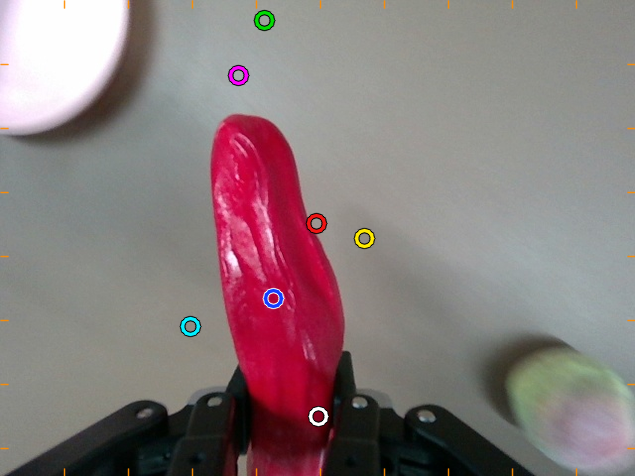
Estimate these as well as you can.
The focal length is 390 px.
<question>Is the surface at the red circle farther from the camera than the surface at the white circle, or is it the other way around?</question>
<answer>The surface at the red circle</answer>
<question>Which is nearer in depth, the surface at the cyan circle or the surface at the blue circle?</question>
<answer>The surface at the blue circle</answer>
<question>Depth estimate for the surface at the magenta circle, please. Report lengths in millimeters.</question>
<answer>305 mm</answer>
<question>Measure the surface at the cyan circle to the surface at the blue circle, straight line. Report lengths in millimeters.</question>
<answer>248 mm</answer>
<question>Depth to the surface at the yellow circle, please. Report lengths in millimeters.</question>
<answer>309 mm</answer>
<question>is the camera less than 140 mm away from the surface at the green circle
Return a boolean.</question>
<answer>False</answer>
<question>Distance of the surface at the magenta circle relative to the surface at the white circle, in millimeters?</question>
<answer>271 mm</answer>
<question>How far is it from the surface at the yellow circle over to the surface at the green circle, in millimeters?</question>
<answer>188 mm</answer>
